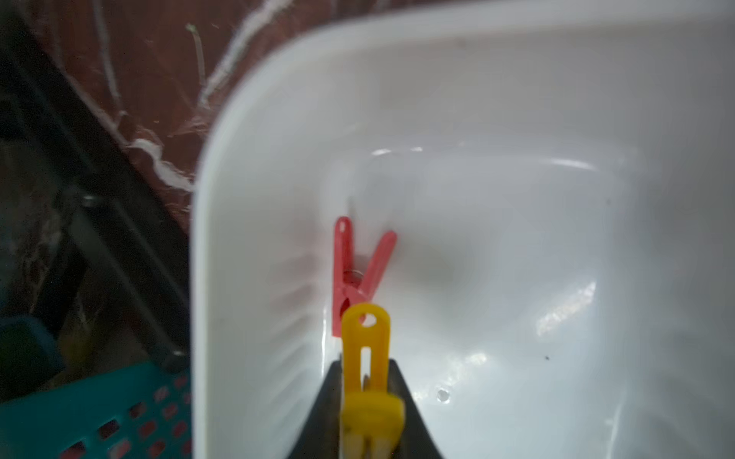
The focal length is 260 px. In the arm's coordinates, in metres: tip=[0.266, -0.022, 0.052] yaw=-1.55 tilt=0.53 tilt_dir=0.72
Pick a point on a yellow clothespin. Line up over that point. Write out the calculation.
Yellow clothespin: pixel (366, 341)
Spot straight below the gripper: (388, 329)
Error right in the picture ~ 0.006 m, ignoring height (the point only appears left of the landing spot because of the viewpoint)
Error up in the picture ~ 0.018 m, ignoring height (the point only appears below the landing spot because of the viewpoint)
Picture right, in the arm's axes = (cos(yaw), sin(yaw)) = (cos(-1.55), sin(-1.55)) = (0.021, -1.000)
Picture up, in the arm's axes = (-sin(yaw), cos(yaw)) = (1.000, 0.021)
Move = error right * picture right + error up * picture up = 0.006 * (0.021, -1.000) + 0.018 * (1.000, 0.021) = (0.018, -0.006) m
Goal = tip + move = (0.266, -0.022) + (0.018, -0.006) = (0.284, -0.028) m
Length of the move = sqrt(0.018**2 + (-0.006)**2) = 0.019 m
Lined up to begin with (within 0.02 m)? 0.019 < 0.02, so yes
